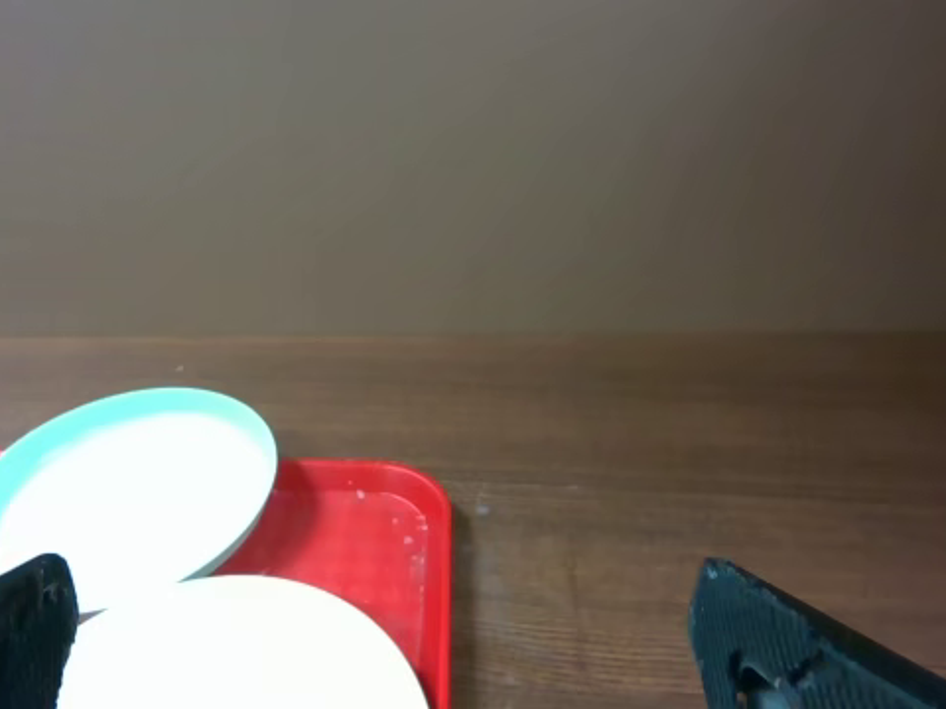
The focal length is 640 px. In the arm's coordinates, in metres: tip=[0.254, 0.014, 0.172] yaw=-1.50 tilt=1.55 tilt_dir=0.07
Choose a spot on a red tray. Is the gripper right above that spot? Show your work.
Red tray: at (373, 538)
Where the gripper would land: below the picture
Gap right in the picture ≈ -0.014 m
Gap up in the picture ≈ 0.215 m
Picture right, in the arm's axes = (cos(yaw), sin(yaw)) = (cos(-1.50), sin(-1.50)) = (0.071, -0.997)
Picture up, in the arm's axes = (-sin(yaw), cos(yaw)) = (0.997, 0.071)
Move = gap right * picture right + gap up * picture up = -0.014 * (0.071, -0.997) + 0.215 * (0.997, 0.071) = (0.213, 0.029) m
Target = tip + move = (0.254, 0.014) + (0.213, 0.029) = (0.467, 0.043) m
Length of the move = sqrt(0.213^2 + 0.029^2) = 0.215 m
Lined up (within 0.02 m)? 0.215 >= 0.02, so no
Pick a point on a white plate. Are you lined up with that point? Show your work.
White plate: at (251, 650)
Where the gripper would land: below the picture
Gap right in the picture ≈ -0.069 m
Gap up in the picture ≈ 0.133 m
Picture right, in the arm's axes = (cos(yaw), sin(yaw)) = (cos(-1.50), sin(-1.50)) = (0.071, -0.997)
Picture up, in the arm's axes = (-sin(yaw), cos(yaw)) = (0.997, 0.071)
Move = gap right * picture right + gap up * picture up = -0.069 * (0.071, -0.997) + 0.133 * (0.997, 0.071) = (0.128, 0.078) m
Target = tip + move = (0.254, 0.014) + (0.128, 0.078) = (0.382, 0.092) m
Length of the move = sqrt(0.128^2 + 0.078^2) = 0.150 m
Lined up (within 0.02 m)? 0.150 >= 0.02, so no
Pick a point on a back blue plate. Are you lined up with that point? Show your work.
Back blue plate: at (123, 491)
Where the gripper would land: below the picture
Gap right in the picture ≈ -0.174 m
Gap up in the picture ≈ 0.256 m
Picture right, in the arm's axes = (cos(yaw), sin(yaw)) = (cos(-1.50), sin(-1.50)) = (0.071, -0.997)
Picture up, in the arm's axes = (-sin(yaw), cos(yaw)) = (0.997, 0.071)
Move = gap right * picture right + gap up * picture up = -0.174 * (0.071, -0.997) + 0.256 * (0.997, 0.071) = (0.243, 0.192) m
Target = tip + move = (0.254, 0.014) + (0.243, 0.192) = (0.497, 0.206) m
Length of the move = sqrt(0.243^2 + 0.192^2) = 0.310 m
Lined up (within 0.02 m)? 0.310 >= 0.02, so no
